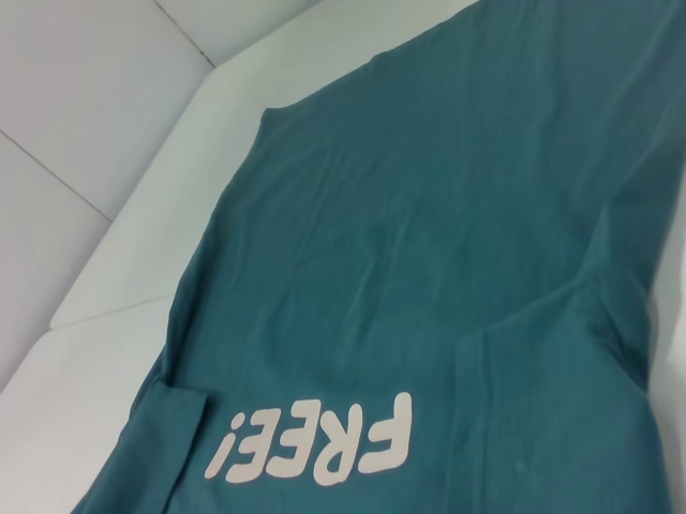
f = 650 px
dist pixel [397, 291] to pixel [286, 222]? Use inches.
~8.3 inches
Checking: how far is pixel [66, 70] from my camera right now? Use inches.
~39.9 inches
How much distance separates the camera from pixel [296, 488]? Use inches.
~16.0 inches
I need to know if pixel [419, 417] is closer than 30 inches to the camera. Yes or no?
yes
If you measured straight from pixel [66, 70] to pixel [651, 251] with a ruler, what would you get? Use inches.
~37.1 inches
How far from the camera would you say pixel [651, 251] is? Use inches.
~13.5 inches
